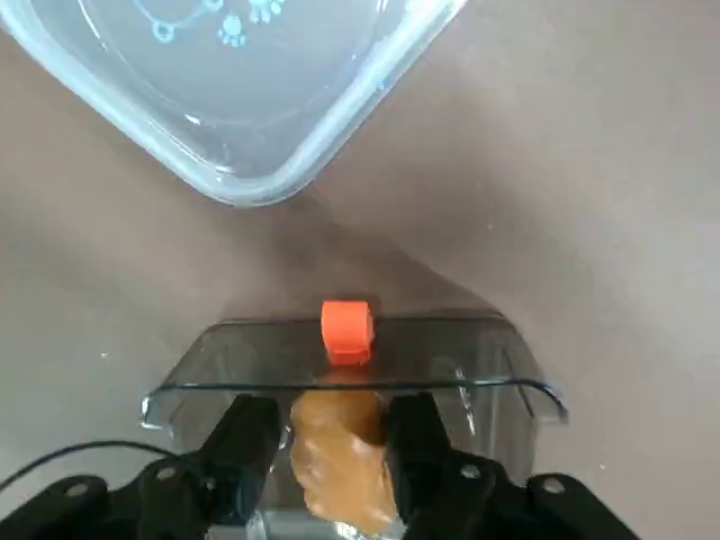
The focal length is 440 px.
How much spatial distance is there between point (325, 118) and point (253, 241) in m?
0.052

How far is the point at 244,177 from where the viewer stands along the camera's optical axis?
149mm

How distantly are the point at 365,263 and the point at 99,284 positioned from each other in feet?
0.352

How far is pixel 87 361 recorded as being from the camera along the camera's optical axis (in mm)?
191

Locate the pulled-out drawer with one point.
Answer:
(350, 371)

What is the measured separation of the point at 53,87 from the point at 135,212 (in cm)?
4.6

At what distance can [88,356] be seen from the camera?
0.621ft

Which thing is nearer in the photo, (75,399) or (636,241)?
(636,241)

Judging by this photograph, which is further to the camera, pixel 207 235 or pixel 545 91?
pixel 207 235

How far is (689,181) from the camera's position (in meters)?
0.140

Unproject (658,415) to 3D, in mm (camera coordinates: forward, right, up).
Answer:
(180, 124, -59)

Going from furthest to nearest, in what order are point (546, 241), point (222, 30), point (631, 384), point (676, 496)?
point (676, 496)
point (631, 384)
point (546, 241)
point (222, 30)

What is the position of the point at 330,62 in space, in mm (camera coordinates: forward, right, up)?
(132, -10, 65)

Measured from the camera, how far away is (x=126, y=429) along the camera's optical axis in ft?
0.677

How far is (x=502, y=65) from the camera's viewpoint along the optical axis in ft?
0.426

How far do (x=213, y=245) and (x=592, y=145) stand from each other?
0.135 meters

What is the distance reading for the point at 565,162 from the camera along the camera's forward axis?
140mm

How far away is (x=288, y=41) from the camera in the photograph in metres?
0.131
